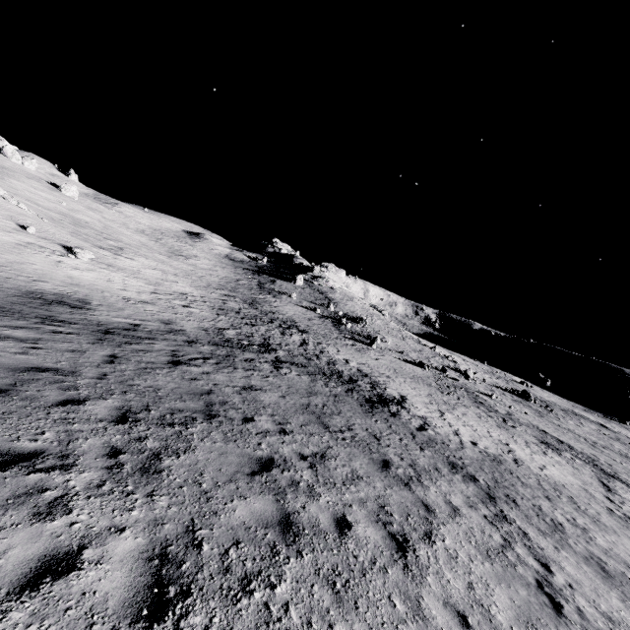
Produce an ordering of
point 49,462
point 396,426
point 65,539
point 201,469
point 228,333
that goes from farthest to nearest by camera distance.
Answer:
point 228,333 → point 396,426 → point 201,469 → point 49,462 → point 65,539

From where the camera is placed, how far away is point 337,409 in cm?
1359

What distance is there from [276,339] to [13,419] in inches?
903

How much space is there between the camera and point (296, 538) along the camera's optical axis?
479 cm

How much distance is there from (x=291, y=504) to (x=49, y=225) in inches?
1407

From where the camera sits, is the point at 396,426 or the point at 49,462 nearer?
the point at 49,462

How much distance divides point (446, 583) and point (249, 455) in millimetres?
4153

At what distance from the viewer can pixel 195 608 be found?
10.5 ft

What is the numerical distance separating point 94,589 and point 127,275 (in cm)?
3126

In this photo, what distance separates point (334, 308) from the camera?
71.1m

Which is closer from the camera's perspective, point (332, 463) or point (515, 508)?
point (332, 463)

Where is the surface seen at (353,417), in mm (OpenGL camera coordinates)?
(1618, -4281, -13109)

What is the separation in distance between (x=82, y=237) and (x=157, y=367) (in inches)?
1263

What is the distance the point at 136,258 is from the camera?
1645 inches

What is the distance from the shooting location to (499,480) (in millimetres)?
12039

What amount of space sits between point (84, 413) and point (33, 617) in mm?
4158

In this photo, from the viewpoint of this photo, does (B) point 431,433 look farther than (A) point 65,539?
Yes

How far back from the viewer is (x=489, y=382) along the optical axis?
57.4 metres

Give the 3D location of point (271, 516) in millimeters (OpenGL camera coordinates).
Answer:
(-707, -3250, -5086)

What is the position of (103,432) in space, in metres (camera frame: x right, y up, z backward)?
(-3.86, -2.15, -5.76)

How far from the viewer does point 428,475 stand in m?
9.66

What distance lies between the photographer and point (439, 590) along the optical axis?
4840 millimetres

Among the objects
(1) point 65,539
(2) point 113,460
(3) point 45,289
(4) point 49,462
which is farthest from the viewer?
(3) point 45,289
